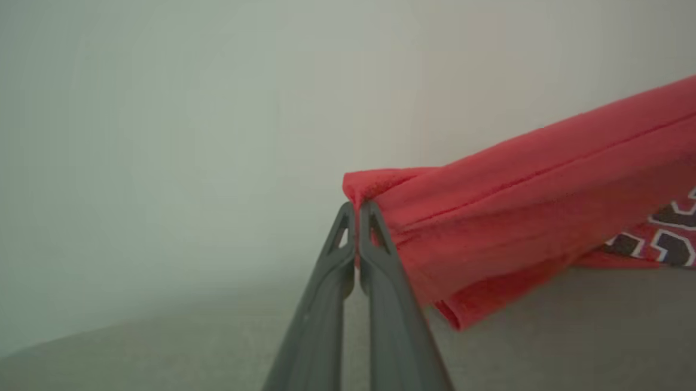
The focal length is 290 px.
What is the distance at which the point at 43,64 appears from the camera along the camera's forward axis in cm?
28.3

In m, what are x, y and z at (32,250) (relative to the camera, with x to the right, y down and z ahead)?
(-0.403, 0.070, 0.350)

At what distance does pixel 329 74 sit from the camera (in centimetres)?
31.1

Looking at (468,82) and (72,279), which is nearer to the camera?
(468,82)

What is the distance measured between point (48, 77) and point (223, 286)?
30.3 cm

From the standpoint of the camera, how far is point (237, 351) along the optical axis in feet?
0.796

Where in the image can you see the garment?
(538,202)

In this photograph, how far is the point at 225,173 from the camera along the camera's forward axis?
1.112ft

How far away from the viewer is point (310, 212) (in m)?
0.363

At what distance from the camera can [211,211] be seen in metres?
0.353

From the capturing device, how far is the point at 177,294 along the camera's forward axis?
0.390m

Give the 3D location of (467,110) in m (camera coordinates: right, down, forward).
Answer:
(0.139, -0.098, 0.333)

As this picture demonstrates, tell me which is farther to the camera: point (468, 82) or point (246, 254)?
point (246, 254)

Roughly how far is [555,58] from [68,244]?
0.627 m

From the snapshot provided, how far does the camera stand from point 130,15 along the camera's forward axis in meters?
0.278

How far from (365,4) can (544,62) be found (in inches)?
8.29

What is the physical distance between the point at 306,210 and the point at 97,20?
286mm
